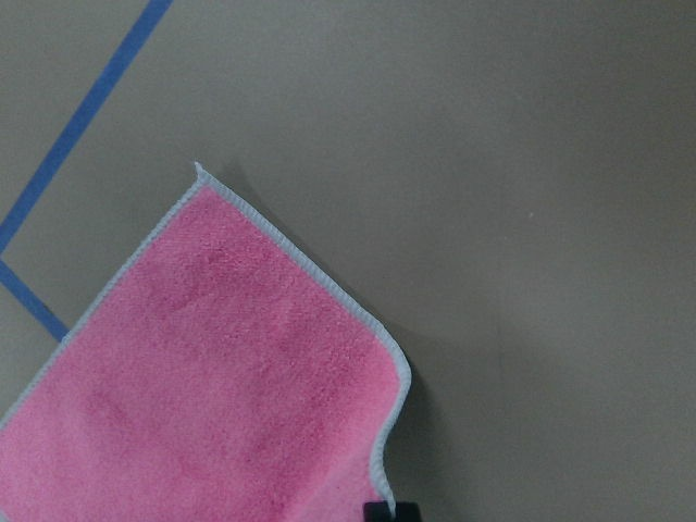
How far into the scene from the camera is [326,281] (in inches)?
9.61

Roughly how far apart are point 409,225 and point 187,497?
187mm

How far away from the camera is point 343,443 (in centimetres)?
24.3

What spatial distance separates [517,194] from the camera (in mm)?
224

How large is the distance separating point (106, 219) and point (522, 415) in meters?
0.23

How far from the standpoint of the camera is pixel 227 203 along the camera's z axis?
251mm

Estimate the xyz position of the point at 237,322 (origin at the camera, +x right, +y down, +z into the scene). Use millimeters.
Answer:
(-56, 32, 255)

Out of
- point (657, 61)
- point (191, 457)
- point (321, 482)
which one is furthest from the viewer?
point (191, 457)

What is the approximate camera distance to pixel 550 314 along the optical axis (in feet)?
0.74

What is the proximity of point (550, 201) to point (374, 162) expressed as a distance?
8.1 centimetres

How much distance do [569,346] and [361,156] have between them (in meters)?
0.13

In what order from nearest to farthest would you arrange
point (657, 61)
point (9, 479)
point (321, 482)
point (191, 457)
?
1. point (657, 61)
2. point (321, 482)
3. point (191, 457)
4. point (9, 479)

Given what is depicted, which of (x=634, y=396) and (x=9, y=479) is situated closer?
(x=634, y=396)

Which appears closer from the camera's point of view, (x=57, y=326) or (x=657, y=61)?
(x=657, y=61)

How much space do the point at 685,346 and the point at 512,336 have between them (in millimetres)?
72

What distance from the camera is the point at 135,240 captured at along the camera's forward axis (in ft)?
0.87

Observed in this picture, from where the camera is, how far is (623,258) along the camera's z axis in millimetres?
218

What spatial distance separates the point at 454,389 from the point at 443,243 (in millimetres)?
70

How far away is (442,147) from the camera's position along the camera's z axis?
0.752 ft

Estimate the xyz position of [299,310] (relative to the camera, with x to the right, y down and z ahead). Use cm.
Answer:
(-2.4, 2.5, 24.8)

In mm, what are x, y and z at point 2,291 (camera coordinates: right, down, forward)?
(-196, 19, 284)

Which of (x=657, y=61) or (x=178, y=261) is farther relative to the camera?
(x=178, y=261)

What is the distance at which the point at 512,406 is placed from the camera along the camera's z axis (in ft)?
0.76
